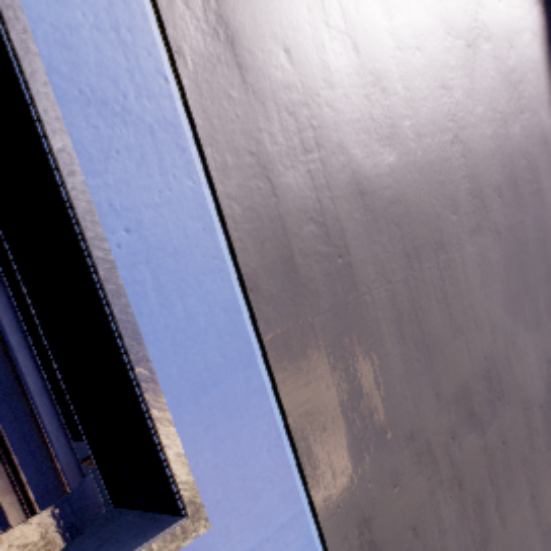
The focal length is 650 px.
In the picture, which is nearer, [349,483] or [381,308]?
[349,483]

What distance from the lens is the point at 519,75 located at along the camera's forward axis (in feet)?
13.4

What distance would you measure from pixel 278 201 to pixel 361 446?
1006 millimetres

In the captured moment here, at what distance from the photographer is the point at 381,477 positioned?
2607mm

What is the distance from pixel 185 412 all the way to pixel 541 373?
8.66 feet

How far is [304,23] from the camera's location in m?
2.73

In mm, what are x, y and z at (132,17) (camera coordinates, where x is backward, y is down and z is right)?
(-2153, -725, -415)

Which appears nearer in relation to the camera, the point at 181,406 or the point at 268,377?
the point at 181,406

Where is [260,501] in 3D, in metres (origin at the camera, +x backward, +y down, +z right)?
(-2.13, 0.78, -0.05)

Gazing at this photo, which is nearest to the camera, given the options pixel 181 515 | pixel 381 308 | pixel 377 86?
pixel 181 515

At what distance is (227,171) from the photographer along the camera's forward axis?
2307 mm

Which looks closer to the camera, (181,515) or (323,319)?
(181,515)

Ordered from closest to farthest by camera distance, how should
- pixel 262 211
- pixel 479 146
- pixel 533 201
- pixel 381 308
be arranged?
pixel 262 211
pixel 381 308
pixel 479 146
pixel 533 201

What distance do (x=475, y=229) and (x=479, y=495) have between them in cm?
137

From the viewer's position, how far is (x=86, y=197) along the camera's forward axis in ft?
6.25

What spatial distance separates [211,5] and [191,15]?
11 centimetres

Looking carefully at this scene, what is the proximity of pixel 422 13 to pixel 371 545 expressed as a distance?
247 centimetres

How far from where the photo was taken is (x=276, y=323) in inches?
92.0

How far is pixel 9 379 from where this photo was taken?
1998mm

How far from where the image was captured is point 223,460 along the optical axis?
80.8 inches

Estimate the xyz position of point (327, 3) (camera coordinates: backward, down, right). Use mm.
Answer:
(-2850, -1023, 212)

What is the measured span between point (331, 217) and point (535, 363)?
6.21 feet

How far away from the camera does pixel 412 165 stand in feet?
10.2
